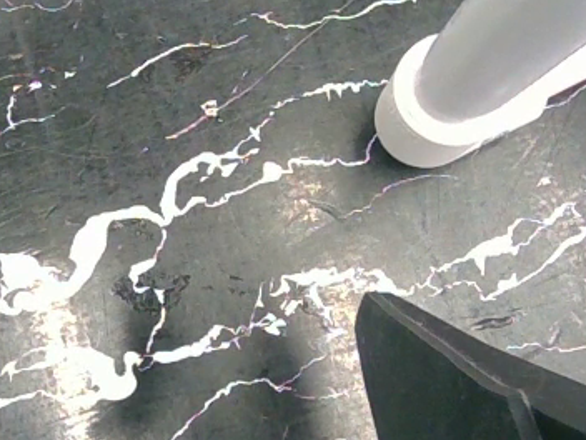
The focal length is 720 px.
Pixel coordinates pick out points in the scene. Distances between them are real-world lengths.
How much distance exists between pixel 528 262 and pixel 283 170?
88mm

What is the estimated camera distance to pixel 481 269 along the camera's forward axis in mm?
261

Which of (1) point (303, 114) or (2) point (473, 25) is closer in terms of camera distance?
(2) point (473, 25)

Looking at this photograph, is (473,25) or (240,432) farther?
(240,432)

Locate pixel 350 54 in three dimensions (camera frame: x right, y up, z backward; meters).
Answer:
(0.020, 0.060, -0.268)

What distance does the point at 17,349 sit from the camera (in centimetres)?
24.4

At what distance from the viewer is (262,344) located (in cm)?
25.2

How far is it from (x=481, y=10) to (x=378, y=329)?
0.074m

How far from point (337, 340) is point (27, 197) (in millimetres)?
121

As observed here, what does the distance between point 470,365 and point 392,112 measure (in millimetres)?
130

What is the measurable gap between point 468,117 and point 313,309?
8.5 cm

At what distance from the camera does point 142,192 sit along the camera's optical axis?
0.838ft

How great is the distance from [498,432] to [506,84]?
0.105 metres

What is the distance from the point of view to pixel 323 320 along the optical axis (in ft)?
0.835

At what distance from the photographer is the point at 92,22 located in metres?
0.263

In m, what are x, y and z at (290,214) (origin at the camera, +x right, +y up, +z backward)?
(-0.002, 0.002, -0.259)

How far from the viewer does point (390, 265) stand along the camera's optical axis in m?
0.259

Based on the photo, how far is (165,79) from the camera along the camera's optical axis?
262 millimetres

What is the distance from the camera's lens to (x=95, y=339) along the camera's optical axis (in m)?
0.247

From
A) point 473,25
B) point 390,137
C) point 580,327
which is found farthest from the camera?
point 580,327

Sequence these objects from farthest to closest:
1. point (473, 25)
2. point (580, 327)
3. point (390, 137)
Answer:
point (580, 327), point (390, 137), point (473, 25)

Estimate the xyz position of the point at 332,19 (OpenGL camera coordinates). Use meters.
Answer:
(0.013, 0.073, -0.270)
